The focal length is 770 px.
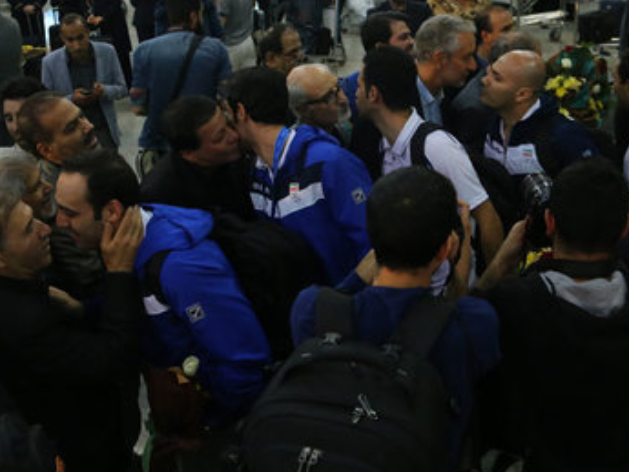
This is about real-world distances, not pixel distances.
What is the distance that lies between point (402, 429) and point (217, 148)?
148 centimetres

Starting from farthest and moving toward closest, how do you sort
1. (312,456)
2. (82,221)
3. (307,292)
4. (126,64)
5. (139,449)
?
(126,64)
(139,449)
(82,221)
(307,292)
(312,456)

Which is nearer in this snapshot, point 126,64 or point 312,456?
point 312,456

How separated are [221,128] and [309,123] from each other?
2.01ft

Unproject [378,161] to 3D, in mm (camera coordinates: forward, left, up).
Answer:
(3165, -263, 309)

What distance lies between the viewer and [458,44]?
3481 millimetres

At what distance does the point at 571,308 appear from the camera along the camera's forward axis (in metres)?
1.85

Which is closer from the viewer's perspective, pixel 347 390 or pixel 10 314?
pixel 347 390

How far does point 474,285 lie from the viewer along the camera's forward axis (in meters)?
2.48

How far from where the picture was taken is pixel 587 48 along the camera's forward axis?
3782 mm

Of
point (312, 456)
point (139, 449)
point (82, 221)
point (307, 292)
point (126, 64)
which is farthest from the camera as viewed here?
point (126, 64)

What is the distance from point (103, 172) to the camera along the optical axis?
7.19 feet

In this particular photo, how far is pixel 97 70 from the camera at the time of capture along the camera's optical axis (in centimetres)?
477

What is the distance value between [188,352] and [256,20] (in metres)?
7.99

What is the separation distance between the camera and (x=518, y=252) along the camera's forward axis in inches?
91.0

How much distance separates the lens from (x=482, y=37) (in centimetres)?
477

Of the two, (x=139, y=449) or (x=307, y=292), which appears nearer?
(x=307, y=292)

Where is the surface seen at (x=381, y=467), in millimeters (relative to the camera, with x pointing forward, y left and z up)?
(1506, -131, -450)

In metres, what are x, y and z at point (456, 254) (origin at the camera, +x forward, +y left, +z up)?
(2.11, -0.39, -0.05)

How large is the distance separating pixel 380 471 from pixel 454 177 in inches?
54.0

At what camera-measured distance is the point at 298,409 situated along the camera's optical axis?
61.9 inches

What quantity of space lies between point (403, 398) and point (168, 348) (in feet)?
3.14

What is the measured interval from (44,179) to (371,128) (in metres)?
1.32
